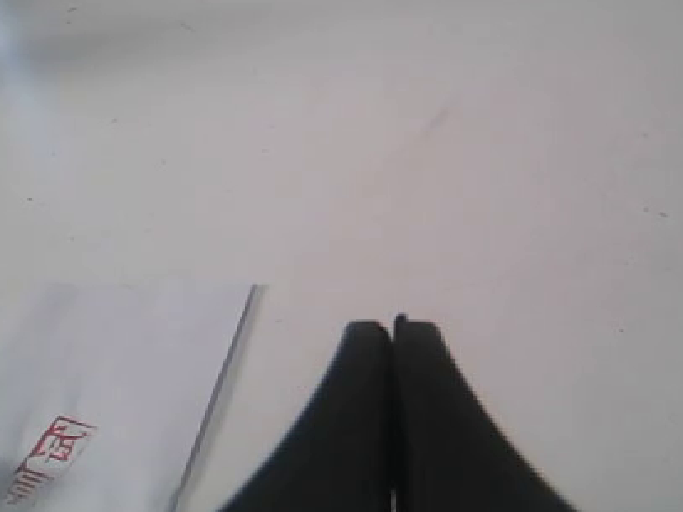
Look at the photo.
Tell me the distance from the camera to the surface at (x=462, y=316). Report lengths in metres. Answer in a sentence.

The camera sees the surface at (x=462, y=316) at a depth of 0.333 meters.

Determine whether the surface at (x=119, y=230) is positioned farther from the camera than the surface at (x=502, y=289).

Yes.

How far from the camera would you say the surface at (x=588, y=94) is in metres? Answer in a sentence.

The surface at (x=588, y=94) lies at roughly 0.444 meters from the camera.

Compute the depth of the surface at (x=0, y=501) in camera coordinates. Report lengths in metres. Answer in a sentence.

The distance from the camera to the surface at (x=0, y=501) is 0.299 meters.

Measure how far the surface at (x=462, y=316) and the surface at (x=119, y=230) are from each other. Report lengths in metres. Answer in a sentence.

The real-world distance between the surface at (x=462, y=316) and the surface at (x=119, y=230) is approximately 0.177 meters.

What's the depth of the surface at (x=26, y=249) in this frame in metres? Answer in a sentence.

The surface at (x=26, y=249) lies at roughly 0.408 meters from the camera.

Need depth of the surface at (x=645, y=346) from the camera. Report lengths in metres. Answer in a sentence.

Seen from the camera, the surface at (x=645, y=346) lies at a depth of 0.307 meters.

